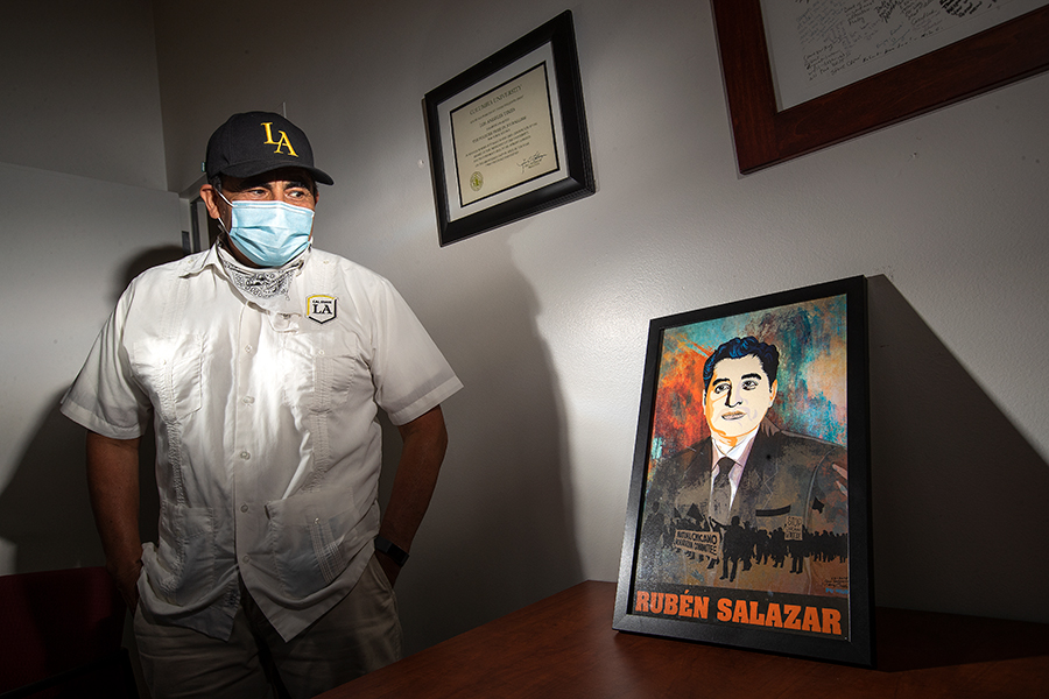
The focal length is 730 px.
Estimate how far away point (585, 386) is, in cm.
128.0
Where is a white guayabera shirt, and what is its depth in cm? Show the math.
Position in the image: (258, 429)
Endpoints: (226, 635), (296, 261)
Size in the image = √((296 − 226)² + (635 − 261)²) = 380 px
Physical size ≈ 65.2 cm
Depth = focal length × physical size ÷ size in the image = 730 × 65.2 ÷ 380 = 125.3 cm
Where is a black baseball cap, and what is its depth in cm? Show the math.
Position in the image: (259, 147)
Endpoints: (208, 145), (312, 150)
Size in the image = √((312 − 208)² + (150 − 145)²) = 104 px
Physical size ≈ 18.8 cm
Depth = focal length × physical size ÷ size in the image = 730 × 18.8 ÷ 104 = 132.0 cm
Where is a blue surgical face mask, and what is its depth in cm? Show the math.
Position in the image: (269, 231)
Endpoints: (230, 225), (309, 237)
Size in the image = √((309 − 230)² + (237 − 225)²) = 80 px
Physical size ≈ 14.1 cm
Depth = focal length × physical size ÷ size in the image = 730 × 14.1 ÷ 80 = 128.7 cm
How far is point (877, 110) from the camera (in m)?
0.989
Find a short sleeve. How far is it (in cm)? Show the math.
Position in the image: (108, 385)
Endpoints: (106, 436), (128, 288)
Size in the image = √((128 − 106)² + (436 − 288)²) = 150 px
Physical size ≈ 26.7 cm
Depth = focal length × physical size ÷ size in the image = 730 × 26.7 ÷ 150 = 129.9 cm
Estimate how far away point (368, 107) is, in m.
1.690
